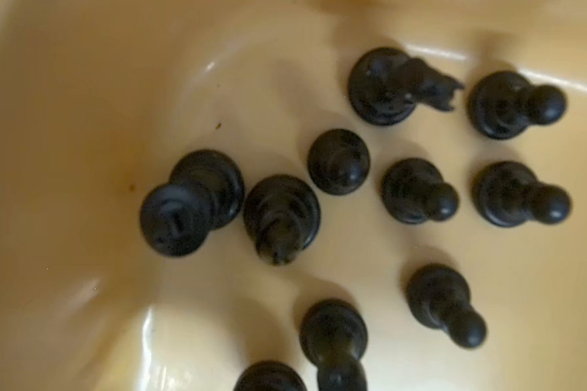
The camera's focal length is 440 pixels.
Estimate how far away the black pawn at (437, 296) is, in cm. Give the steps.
Real span ≈ 2.2 cm
Opposite edges: (409, 280), (485, 325)
Span in pixels = √((485 - 409)² + (325 - 280)²) = 88 px
Distance from the camera = focal length · real span / span in pixels = 440 · 2.2 / 88 = 11.0 cm
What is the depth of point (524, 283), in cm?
11.7
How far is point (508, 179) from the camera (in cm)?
10.8
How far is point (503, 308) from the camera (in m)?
0.118
